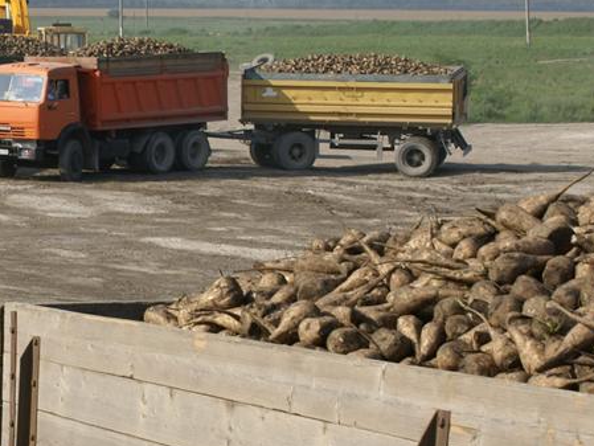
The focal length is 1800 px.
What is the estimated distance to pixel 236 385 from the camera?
4.91m

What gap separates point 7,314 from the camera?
6.12 metres

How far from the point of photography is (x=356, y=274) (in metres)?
5.96

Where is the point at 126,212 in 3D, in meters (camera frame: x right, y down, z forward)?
(-2.87, -0.18, 30.16)

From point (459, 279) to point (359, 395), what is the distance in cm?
127

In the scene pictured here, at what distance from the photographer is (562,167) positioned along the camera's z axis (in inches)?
1613

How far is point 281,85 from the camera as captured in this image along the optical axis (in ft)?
123

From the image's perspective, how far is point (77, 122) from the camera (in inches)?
1374

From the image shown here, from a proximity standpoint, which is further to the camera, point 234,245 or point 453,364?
point 234,245

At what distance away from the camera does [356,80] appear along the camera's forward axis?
3723 centimetres

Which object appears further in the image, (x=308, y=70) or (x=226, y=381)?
(x=308, y=70)

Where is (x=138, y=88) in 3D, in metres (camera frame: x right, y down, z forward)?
(-3.17, -2.70, 35.81)

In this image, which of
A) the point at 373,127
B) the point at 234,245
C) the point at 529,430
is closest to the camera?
the point at 529,430

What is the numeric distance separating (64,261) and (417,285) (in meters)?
18.8

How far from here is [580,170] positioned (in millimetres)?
41204

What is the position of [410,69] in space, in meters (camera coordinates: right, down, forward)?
(2.35, -3.19, 37.82)

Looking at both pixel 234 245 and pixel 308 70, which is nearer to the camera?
pixel 234 245

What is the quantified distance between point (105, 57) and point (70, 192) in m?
3.68

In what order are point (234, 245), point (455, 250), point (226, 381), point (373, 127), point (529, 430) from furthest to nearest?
point (373, 127) → point (234, 245) → point (455, 250) → point (226, 381) → point (529, 430)

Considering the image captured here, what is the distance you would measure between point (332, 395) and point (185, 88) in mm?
33000

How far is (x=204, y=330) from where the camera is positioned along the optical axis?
227 inches

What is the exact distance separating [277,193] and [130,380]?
28.2m

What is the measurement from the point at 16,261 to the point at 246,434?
1946 centimetres
